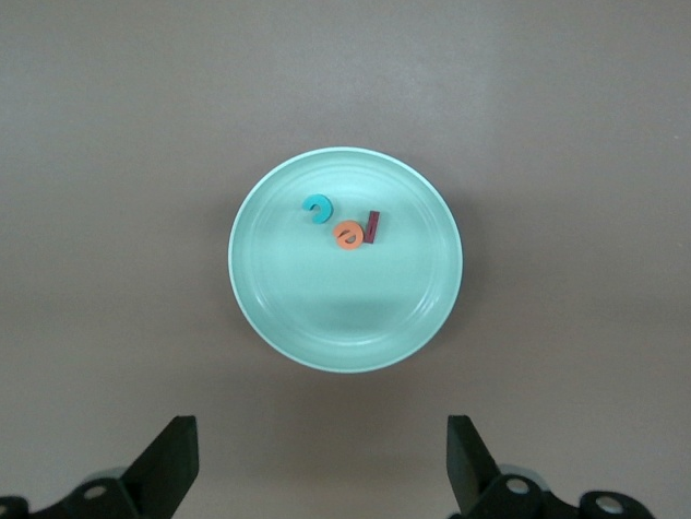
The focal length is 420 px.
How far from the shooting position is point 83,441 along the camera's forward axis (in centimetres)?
44.7

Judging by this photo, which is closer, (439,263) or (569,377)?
(439,263)

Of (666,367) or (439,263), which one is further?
(666,367)

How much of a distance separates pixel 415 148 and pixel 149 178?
232 mm

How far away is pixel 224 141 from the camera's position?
14.20 inches

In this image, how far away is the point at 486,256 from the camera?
37.3 centimetres

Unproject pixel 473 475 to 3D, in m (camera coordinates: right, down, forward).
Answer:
(0.035, 0.060, 0.115)

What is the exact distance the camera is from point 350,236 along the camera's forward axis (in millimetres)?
363

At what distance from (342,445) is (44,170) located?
1.247ft

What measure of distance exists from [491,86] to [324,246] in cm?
18.9

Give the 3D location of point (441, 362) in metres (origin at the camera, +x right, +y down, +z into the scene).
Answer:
(0.092, 0.098, 0.401)

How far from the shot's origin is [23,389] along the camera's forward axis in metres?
0.435

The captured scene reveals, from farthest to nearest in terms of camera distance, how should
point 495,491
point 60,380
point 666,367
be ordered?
1. point 60,380
2. point 666,367
3. point 495,491

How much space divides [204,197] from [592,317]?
14.42 inches

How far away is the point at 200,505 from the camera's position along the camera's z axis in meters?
0.459

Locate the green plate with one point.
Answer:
(348, 314)

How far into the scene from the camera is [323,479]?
1.449 feet

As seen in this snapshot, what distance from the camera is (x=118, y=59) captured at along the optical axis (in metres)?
0.348
